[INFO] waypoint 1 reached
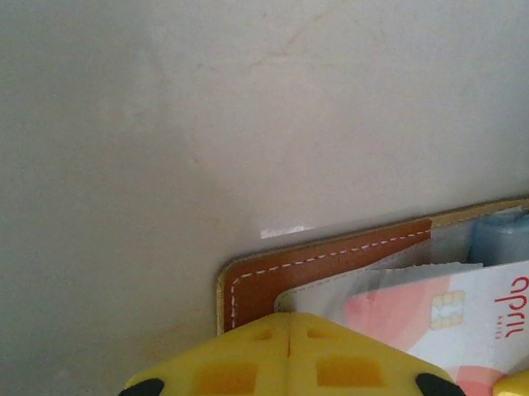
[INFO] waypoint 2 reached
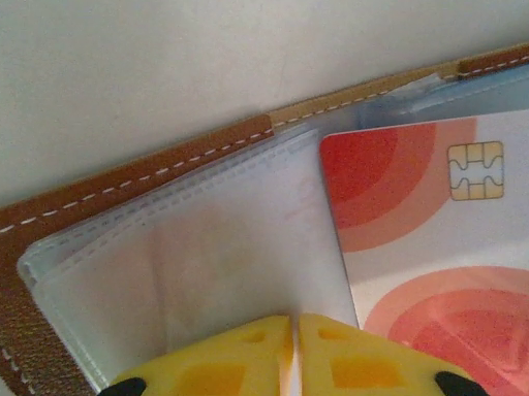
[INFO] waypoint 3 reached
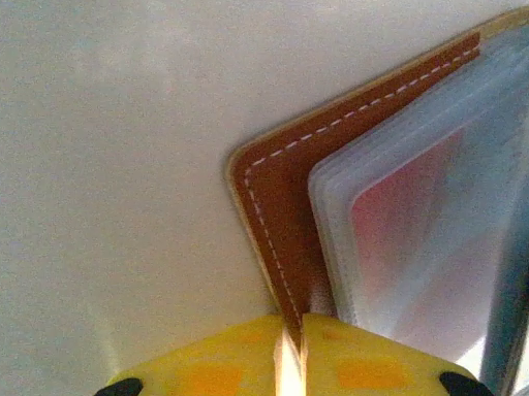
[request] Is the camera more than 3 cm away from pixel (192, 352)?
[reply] Yep.
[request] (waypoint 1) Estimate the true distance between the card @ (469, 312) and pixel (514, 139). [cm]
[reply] 5.3 cm.
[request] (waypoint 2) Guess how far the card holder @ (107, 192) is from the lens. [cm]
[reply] 7.1 cm.
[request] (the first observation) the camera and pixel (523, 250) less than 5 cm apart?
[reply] Nope.
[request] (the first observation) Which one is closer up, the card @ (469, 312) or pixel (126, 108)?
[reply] Pixel (126, 108).
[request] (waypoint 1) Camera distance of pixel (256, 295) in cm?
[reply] 8.6 cm.
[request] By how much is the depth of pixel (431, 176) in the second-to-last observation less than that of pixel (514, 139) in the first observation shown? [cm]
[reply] 3.9 cm.
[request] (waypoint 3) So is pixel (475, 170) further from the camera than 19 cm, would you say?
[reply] Nope.
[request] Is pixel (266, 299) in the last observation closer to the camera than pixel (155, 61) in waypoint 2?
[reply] Nope.
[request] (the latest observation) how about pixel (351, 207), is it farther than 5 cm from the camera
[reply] Yep.
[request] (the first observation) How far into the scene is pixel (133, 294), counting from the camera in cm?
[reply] 7.8 cm.
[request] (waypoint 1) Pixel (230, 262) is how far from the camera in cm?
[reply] 8.5 cm.
